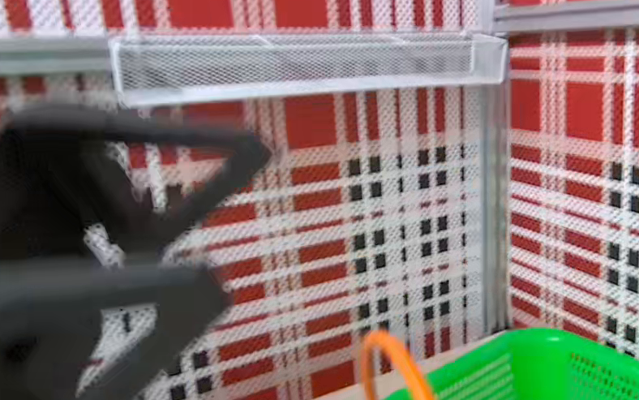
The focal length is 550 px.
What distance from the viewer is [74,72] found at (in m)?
0.65

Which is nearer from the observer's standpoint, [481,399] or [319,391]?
[481,399]

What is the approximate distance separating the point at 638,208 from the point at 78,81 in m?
0.64

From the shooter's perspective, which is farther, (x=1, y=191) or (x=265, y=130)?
(x=265, y=130)

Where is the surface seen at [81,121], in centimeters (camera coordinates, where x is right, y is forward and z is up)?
(-7.7, 21.2, 2.5)

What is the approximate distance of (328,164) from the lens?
2.485 feet

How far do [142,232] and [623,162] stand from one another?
1.907 ft

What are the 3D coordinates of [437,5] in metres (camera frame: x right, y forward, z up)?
(0.171, 0.760, 0.258)

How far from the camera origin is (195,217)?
0.749ft

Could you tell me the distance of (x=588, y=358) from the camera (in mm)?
566

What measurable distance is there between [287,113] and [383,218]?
197 millimetres

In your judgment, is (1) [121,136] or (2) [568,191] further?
(2) [568,191]

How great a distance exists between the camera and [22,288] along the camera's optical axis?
5.64 inches

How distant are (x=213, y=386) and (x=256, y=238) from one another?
0.19 meters

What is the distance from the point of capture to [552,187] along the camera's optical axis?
73.5 centimetres

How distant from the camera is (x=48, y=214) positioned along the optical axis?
22.4 cm

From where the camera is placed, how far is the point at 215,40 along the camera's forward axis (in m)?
0.65
